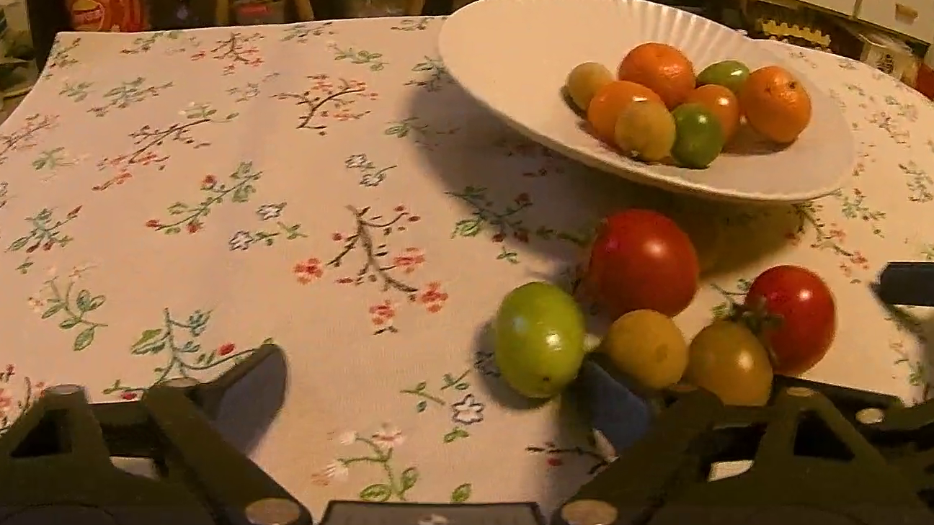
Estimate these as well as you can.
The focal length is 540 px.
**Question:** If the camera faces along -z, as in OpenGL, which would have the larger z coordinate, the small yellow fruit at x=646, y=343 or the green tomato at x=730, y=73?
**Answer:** the small yellow fruit

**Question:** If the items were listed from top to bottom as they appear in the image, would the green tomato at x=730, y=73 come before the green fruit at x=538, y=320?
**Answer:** yes

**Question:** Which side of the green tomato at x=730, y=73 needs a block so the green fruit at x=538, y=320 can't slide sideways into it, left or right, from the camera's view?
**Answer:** left

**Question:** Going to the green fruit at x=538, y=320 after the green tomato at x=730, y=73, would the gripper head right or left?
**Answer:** left

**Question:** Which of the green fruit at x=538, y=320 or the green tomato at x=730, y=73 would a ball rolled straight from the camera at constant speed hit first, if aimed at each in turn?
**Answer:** the green fruit

